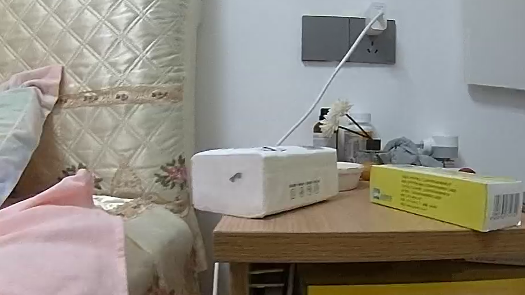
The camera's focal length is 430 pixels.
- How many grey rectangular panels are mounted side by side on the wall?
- There are two grey rectangular panels on the wall.
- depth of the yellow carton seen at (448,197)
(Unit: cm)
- 35.5cm
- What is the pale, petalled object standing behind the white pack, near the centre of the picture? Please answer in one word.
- Flower
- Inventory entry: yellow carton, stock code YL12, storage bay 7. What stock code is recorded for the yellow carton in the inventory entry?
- The stock code recorded for the yellow carton is YL12.
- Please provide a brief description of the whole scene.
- The photo shows a light wooden table beside a padded, quilted surface with floral embroidery and some pink fabric. A white pack and a yellow carton rest near the front of the table, with several smaller items behind them. A white cable runs up the pale wall in the background.
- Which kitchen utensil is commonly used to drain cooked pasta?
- A colander
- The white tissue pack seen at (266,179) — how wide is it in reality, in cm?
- 5.7cm
